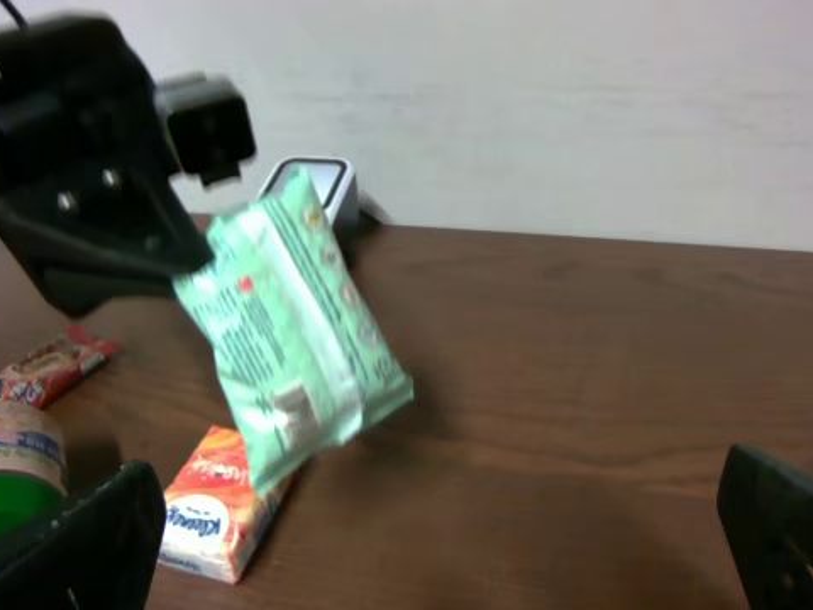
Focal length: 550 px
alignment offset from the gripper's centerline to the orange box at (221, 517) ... Left 10.1 cm, down 13.0 cm
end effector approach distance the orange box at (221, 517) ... 12.2 cm
